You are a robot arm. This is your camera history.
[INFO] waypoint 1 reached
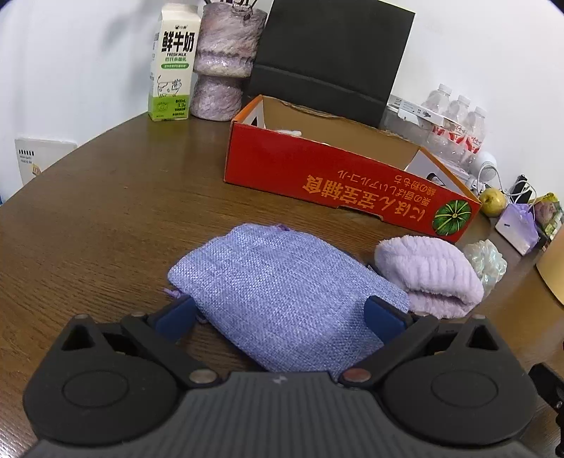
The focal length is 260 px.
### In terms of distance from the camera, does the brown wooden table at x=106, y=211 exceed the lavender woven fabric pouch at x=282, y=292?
yep

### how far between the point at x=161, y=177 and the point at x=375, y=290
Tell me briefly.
~24.7 centimetres

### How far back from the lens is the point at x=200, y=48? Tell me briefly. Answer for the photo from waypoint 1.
37.5 centimetres from the camera.

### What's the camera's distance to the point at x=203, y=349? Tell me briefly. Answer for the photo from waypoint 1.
13.7 centimetres from the camera.

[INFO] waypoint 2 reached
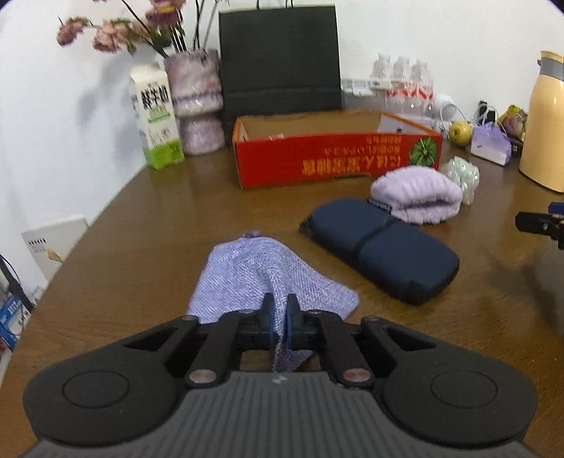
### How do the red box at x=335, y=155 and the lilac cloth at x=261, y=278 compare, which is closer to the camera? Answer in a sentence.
It's the lilac cloth.

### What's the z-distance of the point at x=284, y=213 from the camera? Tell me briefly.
Somewhere near 30.6 centimetres.

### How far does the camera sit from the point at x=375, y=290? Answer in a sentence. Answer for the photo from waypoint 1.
The camera is 15.6 centimetres from the point at x=375, y=290.

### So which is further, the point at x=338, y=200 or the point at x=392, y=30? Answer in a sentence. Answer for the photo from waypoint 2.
It would be the point at x=392, y=30.

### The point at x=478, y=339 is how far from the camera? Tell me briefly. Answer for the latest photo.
Roughly 13.9 centimetres from the viewpoint.

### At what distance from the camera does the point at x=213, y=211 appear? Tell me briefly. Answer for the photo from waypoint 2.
Close to 32.4 centimetres.

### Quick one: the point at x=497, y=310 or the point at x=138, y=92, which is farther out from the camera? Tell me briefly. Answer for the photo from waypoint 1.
The point at x=138, y=92.

